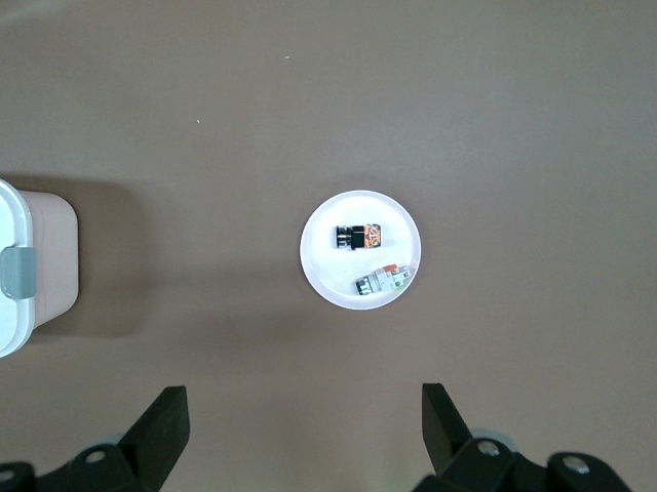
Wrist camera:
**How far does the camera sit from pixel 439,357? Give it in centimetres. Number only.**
64.4

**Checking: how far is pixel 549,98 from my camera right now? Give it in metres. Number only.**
0.594

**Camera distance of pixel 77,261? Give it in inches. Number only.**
24.9

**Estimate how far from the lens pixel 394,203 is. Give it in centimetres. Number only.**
60.7

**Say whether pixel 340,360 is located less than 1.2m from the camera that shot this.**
Yes.

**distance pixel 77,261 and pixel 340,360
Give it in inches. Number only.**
17.8

